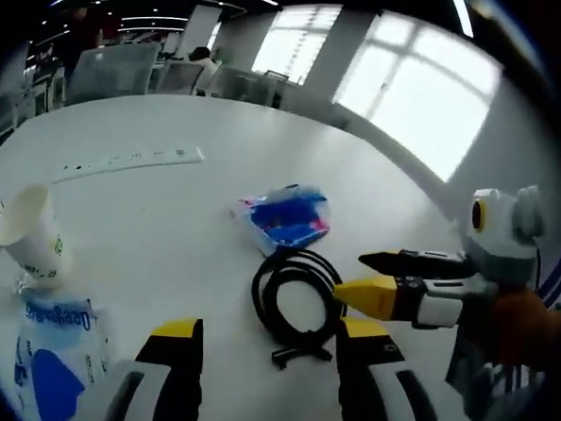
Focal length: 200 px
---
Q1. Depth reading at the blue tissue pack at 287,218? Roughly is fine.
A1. That's 27 centimeters.

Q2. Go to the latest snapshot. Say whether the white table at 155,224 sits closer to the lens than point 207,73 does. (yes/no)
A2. Yes

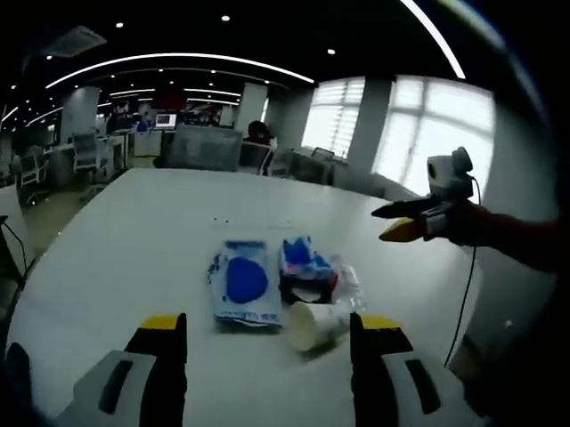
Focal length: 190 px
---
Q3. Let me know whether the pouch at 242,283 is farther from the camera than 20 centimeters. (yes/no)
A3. Yes

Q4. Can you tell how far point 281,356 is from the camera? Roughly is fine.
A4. Estimated at 22 centimeters.

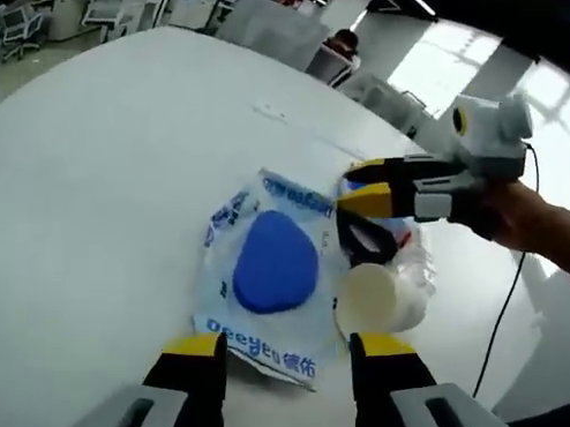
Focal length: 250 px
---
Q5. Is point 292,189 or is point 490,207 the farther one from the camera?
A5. The farther one is point 292,189.

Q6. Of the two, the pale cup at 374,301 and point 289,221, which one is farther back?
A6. Probably point 289,221.

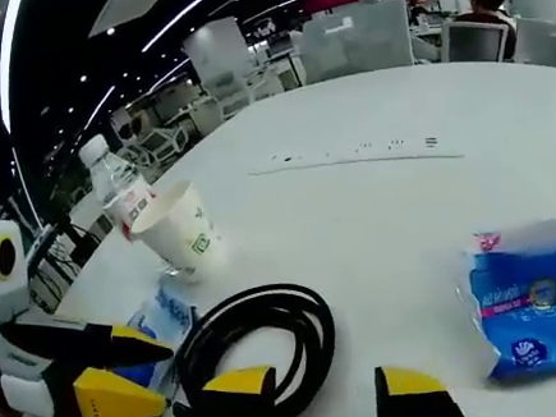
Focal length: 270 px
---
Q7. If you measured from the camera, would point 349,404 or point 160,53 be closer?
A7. That would be point 349,404.

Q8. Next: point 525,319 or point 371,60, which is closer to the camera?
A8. Point 525,319 is closer.

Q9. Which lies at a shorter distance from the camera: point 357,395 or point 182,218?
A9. Point 357,395.

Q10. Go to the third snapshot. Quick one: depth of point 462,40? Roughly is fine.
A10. That's 233 centimeters.

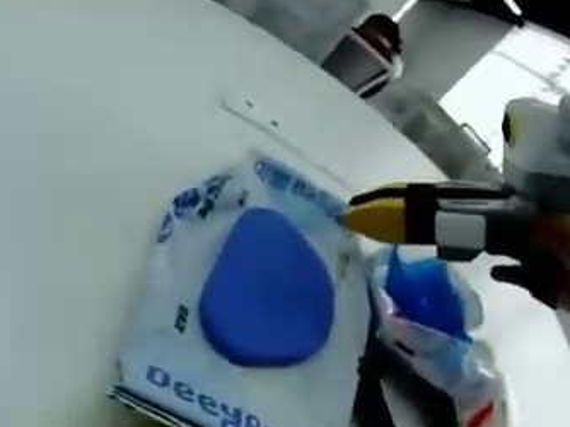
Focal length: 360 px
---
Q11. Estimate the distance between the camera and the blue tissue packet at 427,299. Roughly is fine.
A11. 24 centimeters.

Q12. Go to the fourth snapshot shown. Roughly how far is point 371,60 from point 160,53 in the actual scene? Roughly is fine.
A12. Roughly 530 centimeters in a straight line.

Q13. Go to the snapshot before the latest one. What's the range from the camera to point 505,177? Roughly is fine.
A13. It's roughly 19 centimeters from the lens.

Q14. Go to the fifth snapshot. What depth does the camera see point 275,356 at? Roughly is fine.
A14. About 15 centimeters.

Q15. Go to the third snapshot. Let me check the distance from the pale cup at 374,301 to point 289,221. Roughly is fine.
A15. Roughly 12 centimeters.

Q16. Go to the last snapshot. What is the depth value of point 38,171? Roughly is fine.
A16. Point 38,171 sits about 16 centimeters away.

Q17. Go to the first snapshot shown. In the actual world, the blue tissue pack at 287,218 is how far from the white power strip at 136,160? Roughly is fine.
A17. Roughly 28 centimeters in a straight line.

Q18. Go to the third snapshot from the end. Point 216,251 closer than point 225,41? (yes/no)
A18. Yes

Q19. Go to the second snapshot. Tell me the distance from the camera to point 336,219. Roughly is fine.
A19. Depth: 73 centimeters.

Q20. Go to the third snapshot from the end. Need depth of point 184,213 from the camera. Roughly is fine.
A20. I'd say 22 centimeters.

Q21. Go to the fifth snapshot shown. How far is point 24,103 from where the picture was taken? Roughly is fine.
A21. It's roughly 18 centimeters from the lens.

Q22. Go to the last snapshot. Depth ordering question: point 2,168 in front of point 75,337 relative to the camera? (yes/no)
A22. No

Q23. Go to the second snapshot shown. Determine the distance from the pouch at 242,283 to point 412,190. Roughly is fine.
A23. Roughly 260 centimeters in a straight line.

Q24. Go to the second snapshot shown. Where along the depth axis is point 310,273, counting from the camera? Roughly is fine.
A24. Roughly 35 centimeters.

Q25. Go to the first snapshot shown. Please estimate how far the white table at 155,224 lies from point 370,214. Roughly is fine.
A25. I'd say 42 centimeters.

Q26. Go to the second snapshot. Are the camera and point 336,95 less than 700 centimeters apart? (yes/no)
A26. Yes

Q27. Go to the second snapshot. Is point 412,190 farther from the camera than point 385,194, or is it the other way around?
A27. Point 385,194, by depth.

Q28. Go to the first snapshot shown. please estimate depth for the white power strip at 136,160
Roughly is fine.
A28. Somewhere near 28 centimeters.

